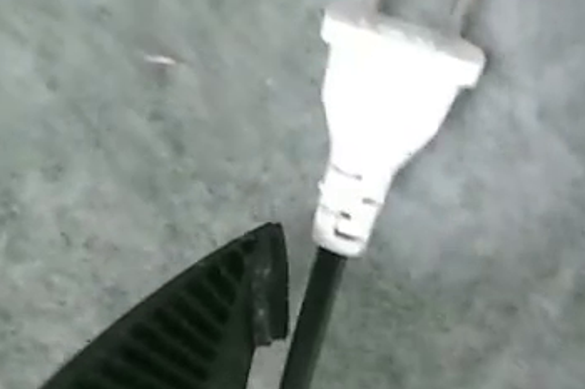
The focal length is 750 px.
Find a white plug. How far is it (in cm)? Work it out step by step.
Pixel: (395, 77)
Endpoints: (330, 51), (440, 125)
Size in the image = sqrt((440 - 330)^2 + (125 - 51)^2) = 133 px
True size: about 2.2 cm
Distance from the camera = focal length * true size / size in the image = 750 * 2.2 / 133 = 12.4 cm
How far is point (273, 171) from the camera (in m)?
0.131
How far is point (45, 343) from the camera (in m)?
0.143
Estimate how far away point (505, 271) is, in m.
0.143
